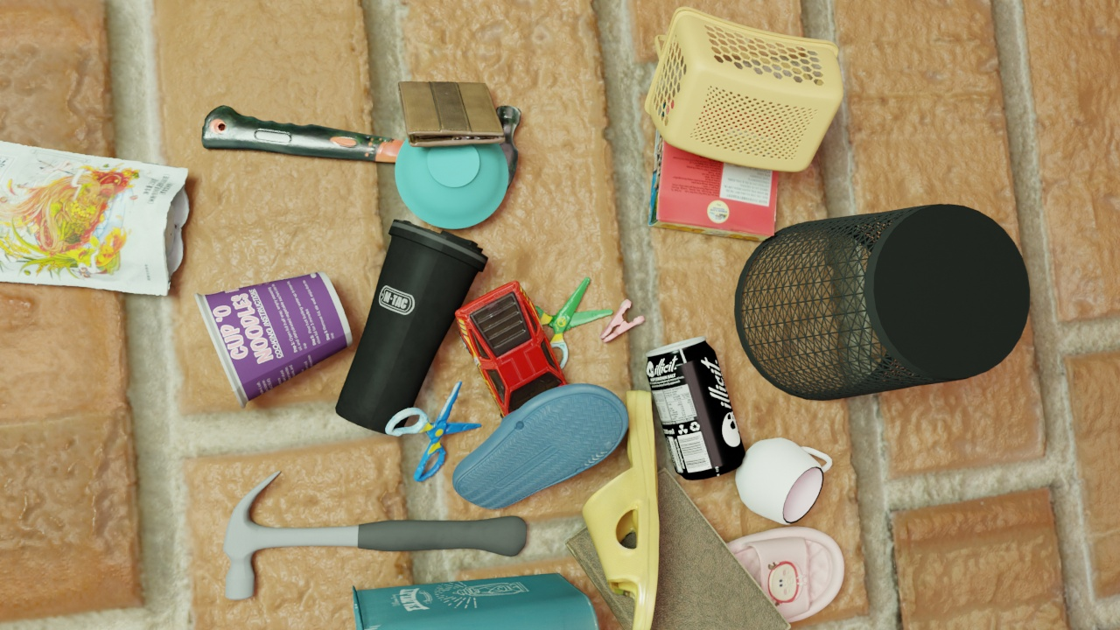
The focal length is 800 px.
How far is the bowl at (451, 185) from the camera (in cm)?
84.5
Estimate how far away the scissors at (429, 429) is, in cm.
84.2
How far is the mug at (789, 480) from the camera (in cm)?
91.0
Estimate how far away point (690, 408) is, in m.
0.853
